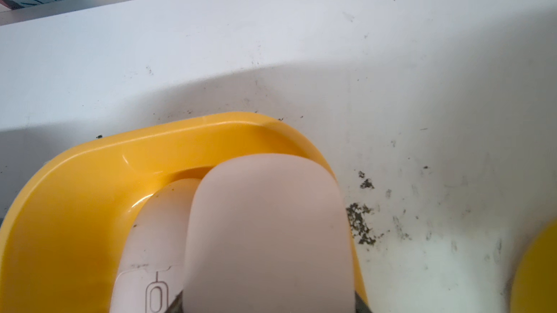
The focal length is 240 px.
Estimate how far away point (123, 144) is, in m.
0.121
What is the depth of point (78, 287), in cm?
14.7
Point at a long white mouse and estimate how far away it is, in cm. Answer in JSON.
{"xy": [269, 289], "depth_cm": 7.1}
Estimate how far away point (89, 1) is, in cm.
25.1
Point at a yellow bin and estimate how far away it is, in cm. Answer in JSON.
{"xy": [73, 210], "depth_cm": 14.2}
